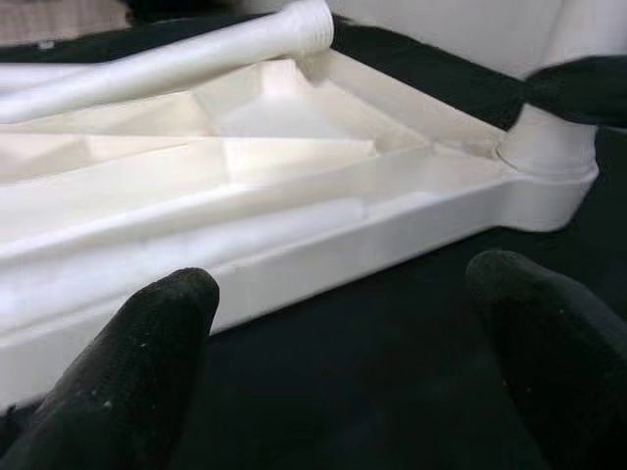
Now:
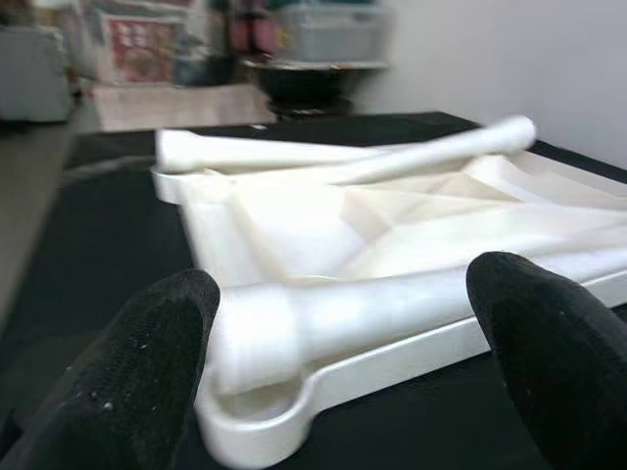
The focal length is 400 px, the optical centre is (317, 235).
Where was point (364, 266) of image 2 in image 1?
out of view
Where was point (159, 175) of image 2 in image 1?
out of view
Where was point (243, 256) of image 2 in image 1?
out of view
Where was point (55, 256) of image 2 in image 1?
out of view
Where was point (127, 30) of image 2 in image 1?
out of view
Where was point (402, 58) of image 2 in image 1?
out of view
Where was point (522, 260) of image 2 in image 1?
on the gripper
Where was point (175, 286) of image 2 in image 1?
on the gripper
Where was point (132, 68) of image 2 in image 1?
out of view
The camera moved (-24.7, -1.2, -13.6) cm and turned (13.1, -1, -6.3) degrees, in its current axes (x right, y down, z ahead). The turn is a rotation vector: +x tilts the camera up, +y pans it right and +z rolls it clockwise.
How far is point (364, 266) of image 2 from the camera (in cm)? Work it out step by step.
Same point in image 1: out of view, so can't triangulate
Depth by eye ≈ 31.6 cm
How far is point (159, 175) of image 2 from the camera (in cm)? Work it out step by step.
Same point in image 1: out of view, so can't triangulate
Depth by eye ≈ 43.5 cm
